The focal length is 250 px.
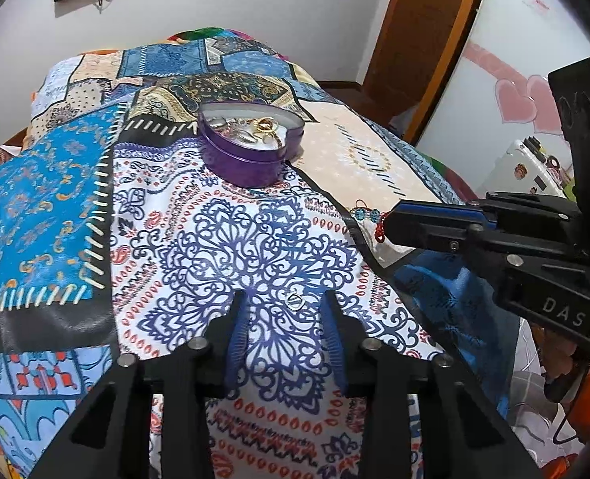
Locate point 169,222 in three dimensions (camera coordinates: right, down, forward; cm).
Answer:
(-8.8, -1.2, 15.6)

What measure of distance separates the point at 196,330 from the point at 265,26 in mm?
1738

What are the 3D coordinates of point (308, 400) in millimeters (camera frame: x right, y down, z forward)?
(7, 72, 92)

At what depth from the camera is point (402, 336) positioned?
119 millimetres

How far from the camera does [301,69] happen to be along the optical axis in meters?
0.620

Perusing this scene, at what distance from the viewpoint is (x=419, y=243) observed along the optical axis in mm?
106

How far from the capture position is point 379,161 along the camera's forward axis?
0.268 m

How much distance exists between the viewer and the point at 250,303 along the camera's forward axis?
0.413 ft

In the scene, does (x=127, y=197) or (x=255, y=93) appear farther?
(x=255, y=93)

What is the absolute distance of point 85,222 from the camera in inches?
4.98

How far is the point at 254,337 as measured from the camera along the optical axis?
0.378 feet

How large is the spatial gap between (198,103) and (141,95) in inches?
3.47

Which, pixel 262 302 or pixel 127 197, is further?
pixel 127 197

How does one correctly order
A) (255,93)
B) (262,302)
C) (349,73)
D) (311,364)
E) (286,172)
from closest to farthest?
(311,364) → (262,302) → (286,172) → (255,93) → (349,73)

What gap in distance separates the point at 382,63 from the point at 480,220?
2174 mm

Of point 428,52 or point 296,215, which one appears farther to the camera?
point 428,52

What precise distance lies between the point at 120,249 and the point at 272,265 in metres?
0.104

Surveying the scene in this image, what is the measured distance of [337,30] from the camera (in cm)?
135.3

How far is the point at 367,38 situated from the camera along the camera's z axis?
5.004ft

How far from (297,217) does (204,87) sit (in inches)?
8.85

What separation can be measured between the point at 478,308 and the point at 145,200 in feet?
0.824

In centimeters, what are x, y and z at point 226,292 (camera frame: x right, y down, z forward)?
(-3.7, 2.9, 12.8)

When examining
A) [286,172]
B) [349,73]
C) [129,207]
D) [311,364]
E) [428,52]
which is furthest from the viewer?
[349,73]
